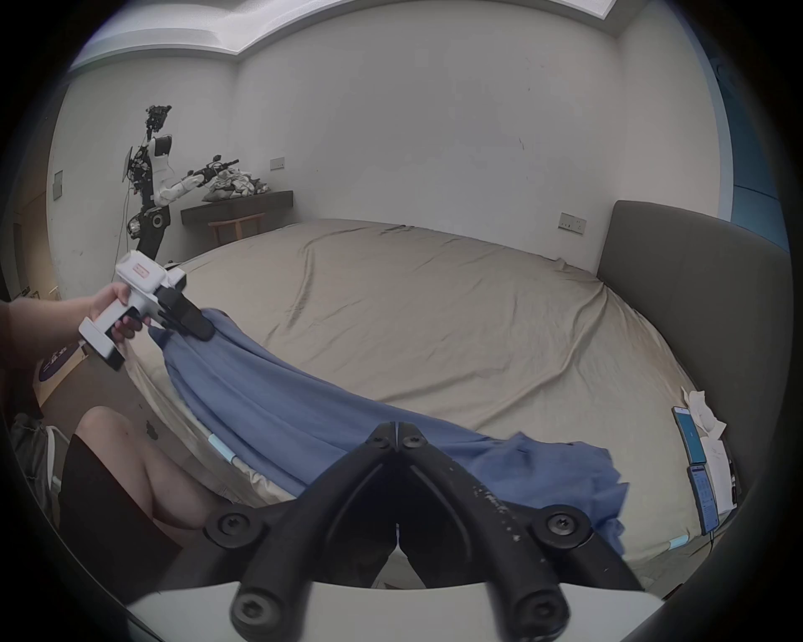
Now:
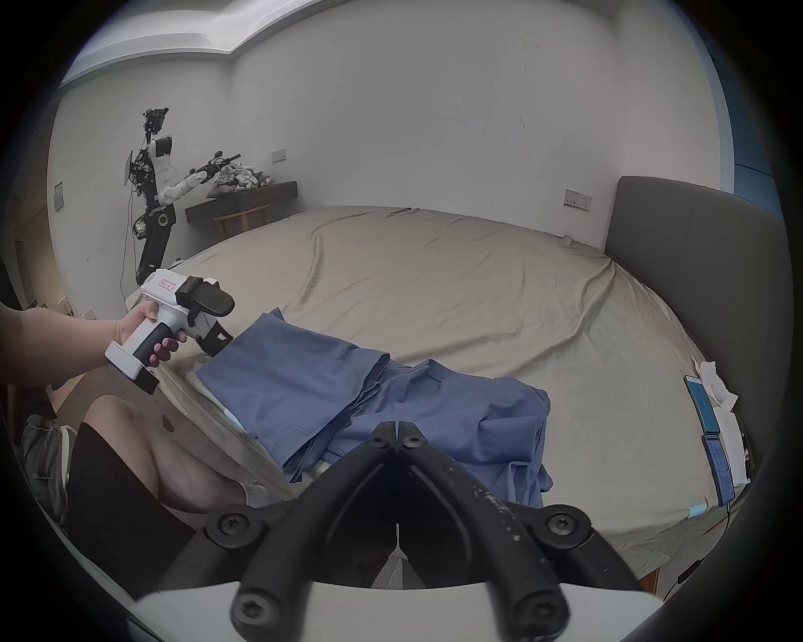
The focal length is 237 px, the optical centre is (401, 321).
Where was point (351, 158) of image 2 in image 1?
[348, 171]
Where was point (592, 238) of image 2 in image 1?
[585, 261]
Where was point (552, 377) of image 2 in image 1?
[539, 415]
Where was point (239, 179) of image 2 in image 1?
[236, 185]
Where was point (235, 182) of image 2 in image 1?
[231, 187]
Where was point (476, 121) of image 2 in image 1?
[476, 141]
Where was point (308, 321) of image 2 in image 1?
[295, 347]
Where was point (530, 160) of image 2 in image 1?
[527, 182]
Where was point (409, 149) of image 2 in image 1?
[407, 166]
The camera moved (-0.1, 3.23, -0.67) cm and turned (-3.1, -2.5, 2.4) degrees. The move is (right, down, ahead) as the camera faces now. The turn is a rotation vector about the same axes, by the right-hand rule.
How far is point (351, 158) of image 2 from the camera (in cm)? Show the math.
Same point in image 1: (348, 171)
Lens distortion: too large to triangulate
Depth: about 136.5 cm
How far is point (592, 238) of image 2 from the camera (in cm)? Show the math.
Same point in image 1: (585, 261)
Lens distortion: too large to triangulate
Depth: about 110.7 cm
